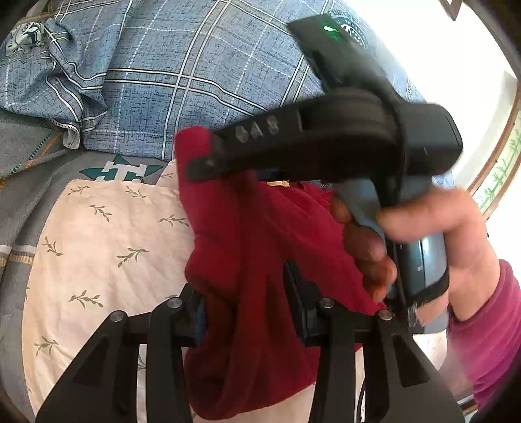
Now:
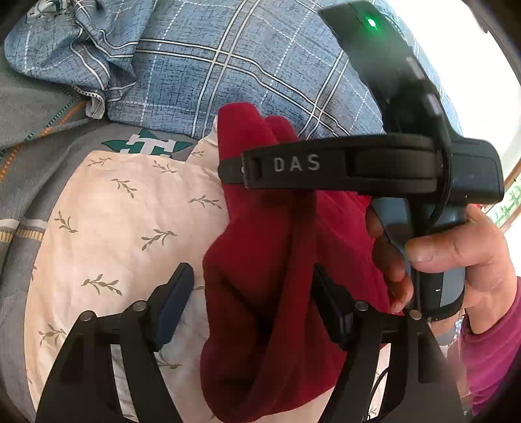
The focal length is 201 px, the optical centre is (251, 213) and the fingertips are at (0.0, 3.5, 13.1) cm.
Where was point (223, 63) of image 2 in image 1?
[185, 86]
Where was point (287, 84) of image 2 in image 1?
[247, 100]
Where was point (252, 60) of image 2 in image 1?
[212, 81]
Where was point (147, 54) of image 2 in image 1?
[116, 84]
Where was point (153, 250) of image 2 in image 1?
[128, 266]
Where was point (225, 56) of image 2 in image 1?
[187, 79]
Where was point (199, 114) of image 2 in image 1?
[167, 137]
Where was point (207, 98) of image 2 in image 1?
[173, 121]
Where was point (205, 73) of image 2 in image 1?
[170, 98]
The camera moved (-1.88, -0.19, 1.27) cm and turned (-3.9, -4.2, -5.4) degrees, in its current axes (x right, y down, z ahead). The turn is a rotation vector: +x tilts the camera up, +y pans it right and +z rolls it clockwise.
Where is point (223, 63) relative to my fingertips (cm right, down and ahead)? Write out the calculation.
Same point in image 1: (185, 86)
Lens distortion: too large to triangulate
Depth by eye ≈ 18.9 cm
Right of the camera ≈ -3.2 cm
Down from the camera ≈ -17.8 cm
Offset = (right, down, depth) − fingertips = (-3.2, -17.8, 18.9) − (0.0, 3.5, 13.1) = (-3.2, -21.3, 5.8) cm
Between the fingers? no
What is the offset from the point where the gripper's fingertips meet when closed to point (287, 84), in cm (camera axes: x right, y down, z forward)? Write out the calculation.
Same point in image 1: (247, 100)
Lens distortion: too large to triangulate
Depth by eye ≈ 22.0 cm
Right of the camera ≈ 4.7 cm
Down from the camera ≈ -16.8 cm
Offset = (right, down, depth) − fingertips = (4.7, -16.8, 22.0) − (0.0, 3.5, 13.1) = (4.7, -20.3, 8.9) cm
Between the fingers? no
